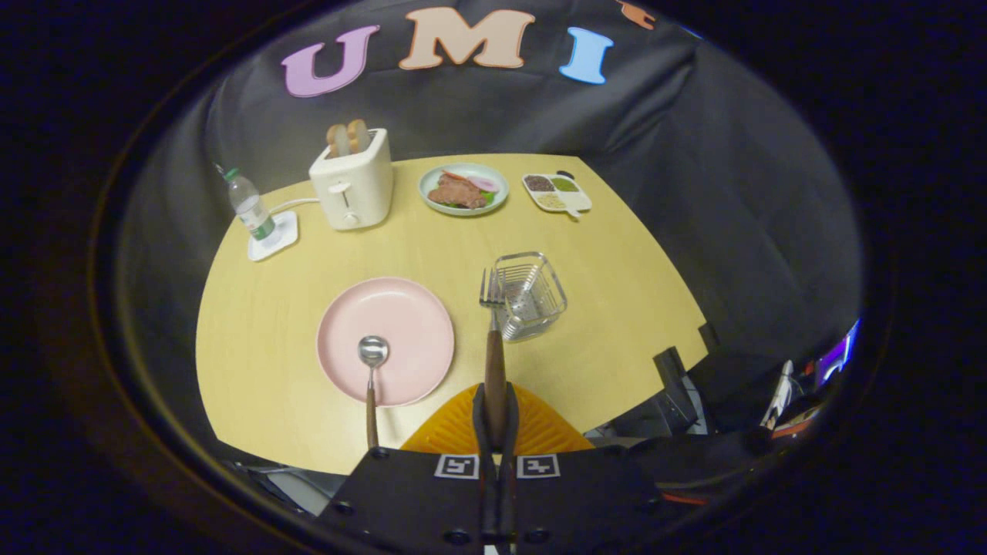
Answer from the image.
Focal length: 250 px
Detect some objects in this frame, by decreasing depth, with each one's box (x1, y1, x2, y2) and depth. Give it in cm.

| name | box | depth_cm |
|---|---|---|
| white divided tray | [522, 173, 592, 218] | 56.4 |
| plate of food | [419, 163, 510, 216] | 48.5 |
| metal wire basket | [494, 252, 568, 341] | 38.9 |
| pink plate | [316, 278, 454, 407] | 34.8 |
| white toaster | [309, 129, 393, 230] | 34.3 |
| spoon with wooden handle | [358, 335, 389, 449] | 30.9 |

